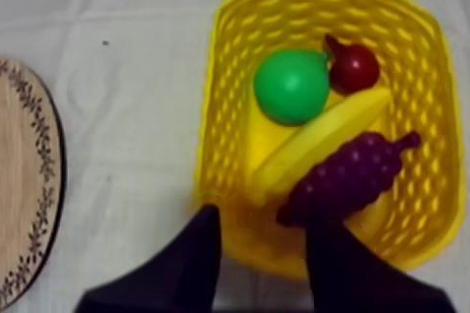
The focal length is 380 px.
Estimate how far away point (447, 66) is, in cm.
26.3
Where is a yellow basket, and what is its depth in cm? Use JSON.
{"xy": [431, 133], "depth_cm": 28.2}
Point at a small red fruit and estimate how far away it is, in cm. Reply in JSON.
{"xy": [353, 66], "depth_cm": 32.4}
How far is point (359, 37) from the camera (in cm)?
33.4
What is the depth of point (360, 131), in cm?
32.0
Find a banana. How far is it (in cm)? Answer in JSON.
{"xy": [321, 147], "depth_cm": 30.7}
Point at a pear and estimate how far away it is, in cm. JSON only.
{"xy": [292, 85], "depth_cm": 30.2}
